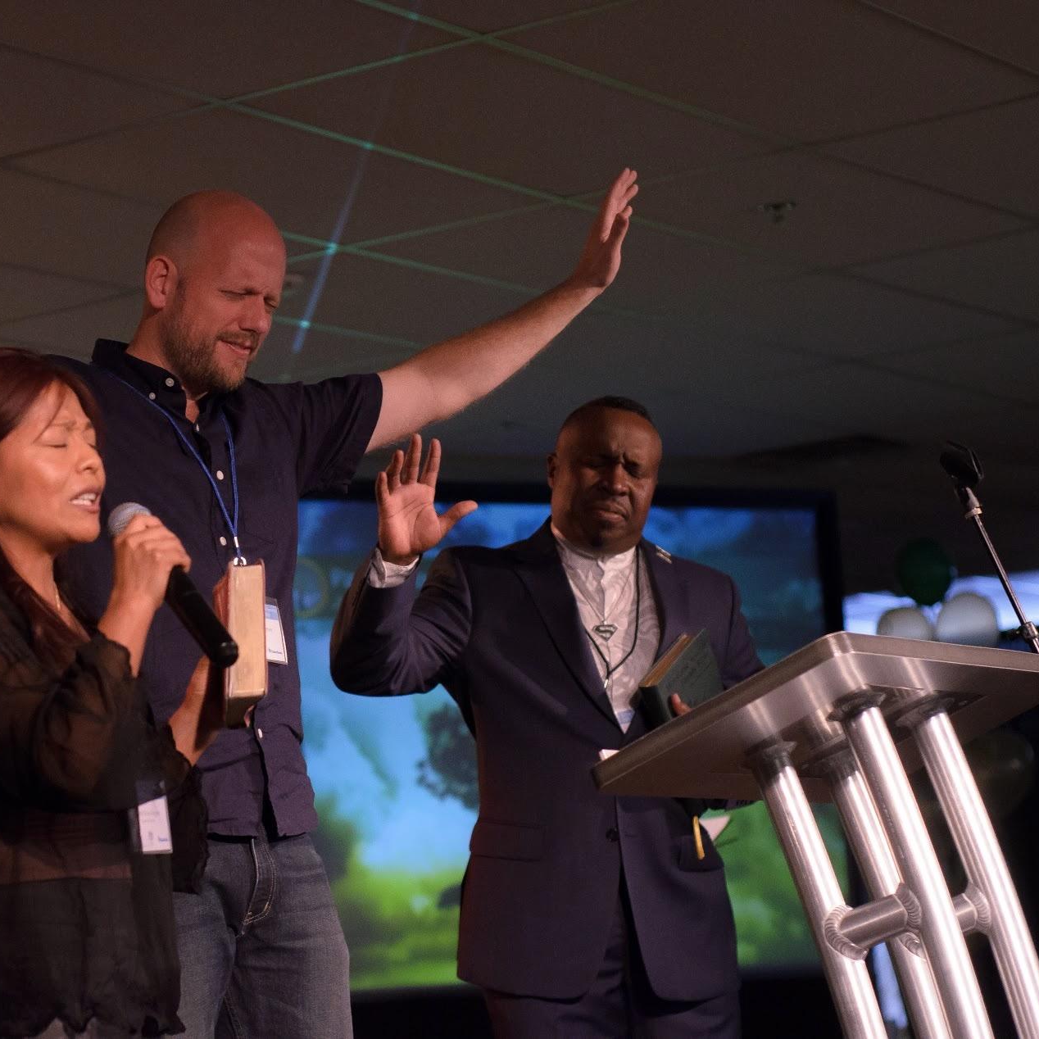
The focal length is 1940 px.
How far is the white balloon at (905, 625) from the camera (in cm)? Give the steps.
Opposite edges: (877, 622), (934, 628)
True span ≈ 24.4 cm
Apparent span = √((934 - 877)² + (628 - 622)²) = 57 px
Depth = focal length × true span / apparent span = 1940 × 24.4 / 57 = 830.5 cm
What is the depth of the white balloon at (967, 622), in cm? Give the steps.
Opposite edges: (934, 626), (999, 626)
True span ≈ 26.6 cm
Apparent span = 999 - 934 = 65 px
Depth = focal length × true span / apparent span = 1940 × 26.6 / 65 = 793.9 cm
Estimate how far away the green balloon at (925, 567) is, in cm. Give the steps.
Opposite edges: (925, 537), (925, 606)
True span ≈ 28.5 cm
Apparent span = 606 - 537 = 69 px
Depth = focal length × true span / apparent span = 1940 × 28.5 / 69 = 801.3 cm
